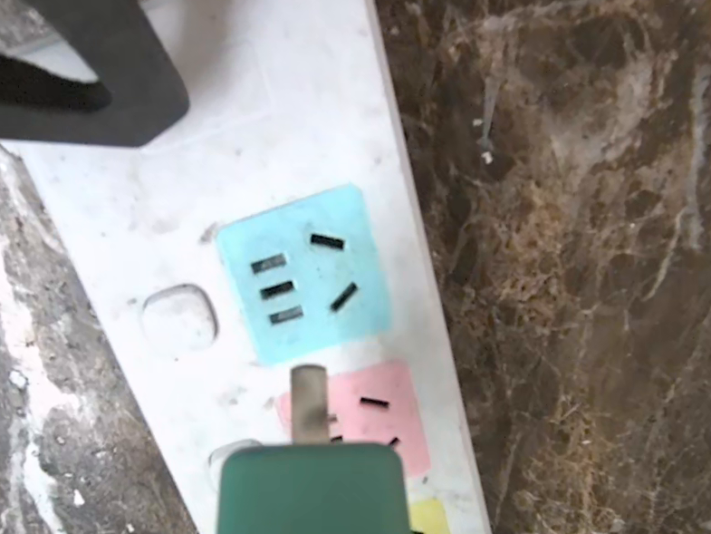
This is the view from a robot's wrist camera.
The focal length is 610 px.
The camera depth at the spot at x=525, y=529 is 21 centimetres.
The depth of the spot at x=353, y=144 is 13 centimetres.
In this image, the depth of the spot at x=293, y=15 is roughly 12 centimetres.
